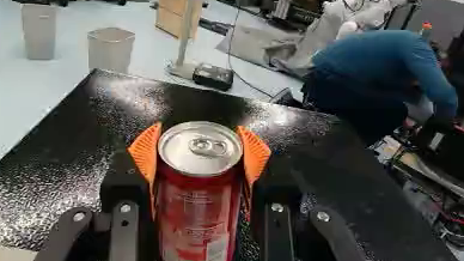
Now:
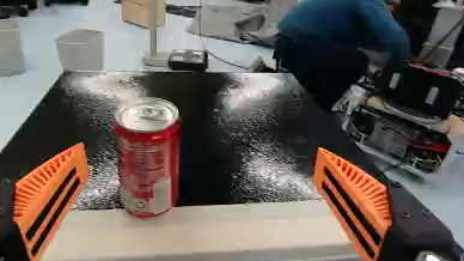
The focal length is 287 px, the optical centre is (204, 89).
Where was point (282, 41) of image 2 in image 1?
[316, 76]
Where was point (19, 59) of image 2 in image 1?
[51, 46]
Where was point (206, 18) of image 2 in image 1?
[237, 38]
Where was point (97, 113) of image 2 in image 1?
[124, 126]
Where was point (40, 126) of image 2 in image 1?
[57, 130]
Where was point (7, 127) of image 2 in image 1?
[24, 111]
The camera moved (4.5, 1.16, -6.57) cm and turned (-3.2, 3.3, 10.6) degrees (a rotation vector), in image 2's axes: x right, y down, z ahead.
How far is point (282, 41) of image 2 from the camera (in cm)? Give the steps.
In image 1: (316, 76)
Lens distortion: small
Without the rotation = (316, 76) rotated by (3.2, -3.3, -10.6) degrees = (292, 42)
Disparity in x = 292 - 282 = 10 px
Pixels from centre = 292 - 204 = 88 px
Depth = (focal length * move right - pixels from centre * move ahead) / disparity = (287 * 4.5 - 88 * (-6.57)) / 10 = (1291.5 - (-578.16)) / 10 = 1869.66 / 10 = 187.0 cm
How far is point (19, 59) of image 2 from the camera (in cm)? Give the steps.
In image 1: (51, 46)
Lens distortion: small
Without the rotation = (51, 46) rotated by (3.2, -3.3, -10.6) degrees = (21, 60)
Disparity in x = 21 - 19 = 2 px, too small to triangulate
Estimated depth ≈ 222.2 cm
